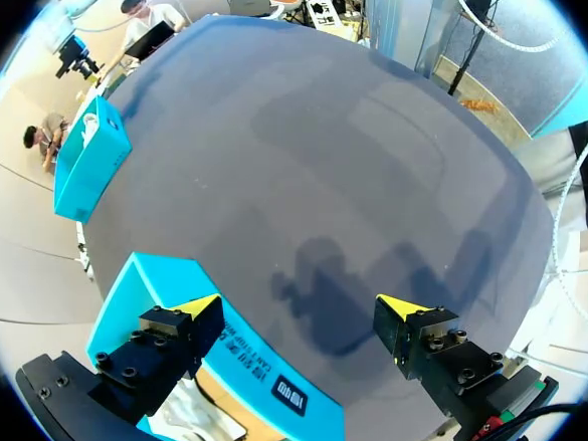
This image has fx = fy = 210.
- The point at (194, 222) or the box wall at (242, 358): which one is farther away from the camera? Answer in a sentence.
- Of the point at (194, 222) and the box wall at (242, 358), the more remote from the camera is the point at (194, 222).
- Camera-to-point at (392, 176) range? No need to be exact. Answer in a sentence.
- In camera coordinates, the point at (392, 176) has a depth of 32 centimetres.
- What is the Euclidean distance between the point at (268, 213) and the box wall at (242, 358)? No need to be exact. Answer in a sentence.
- From the point at (268, 213) to the box wall at (242, 358) it is 22 centimetres.
